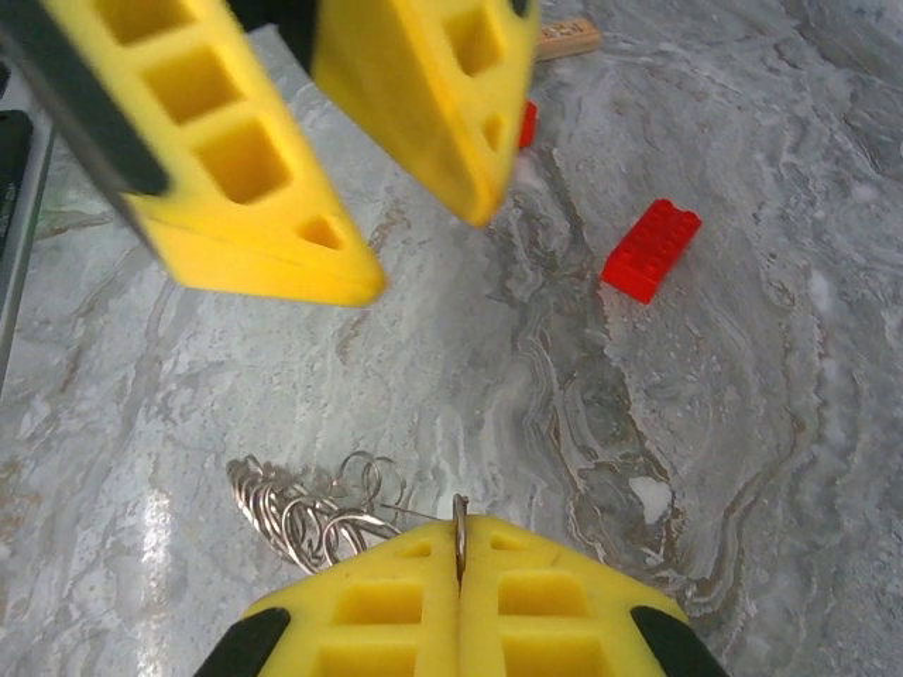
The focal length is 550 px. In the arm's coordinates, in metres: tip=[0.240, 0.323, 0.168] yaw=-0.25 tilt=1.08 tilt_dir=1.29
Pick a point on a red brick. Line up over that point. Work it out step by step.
Red brick: at (648, 250)
Going straight down, the gripper lands at: (435, 658)
Offset right in the picture ~ 0.117 m
Offset up in the picture ~ 0.196 m
Picture right, in the arm's axes = (cos(yaw), sin(yaw)) = (cos(-0.25), sin(-0.25)) = (0.969, -0.247)
Picture up, in the arm's axes = (-sin(yaw), cos(yaw)) = (0.247, 0.969)
Move = offset right * picture right + offset up * picture up = 0.117 * (0.969, -0.247) + 0.196 * (0.247, 0.969) = (0.162, 0.161) m
New position = tip + move = (0.240, 0.323) + (0.162, 0.161) = (0.402, 0.484) m
Distance to move = sqrt(0.162**2 + 0.161**2) = 0.228 m
Lined up before the move (within 0.02 m)? 0.228 >= 0.02, so no
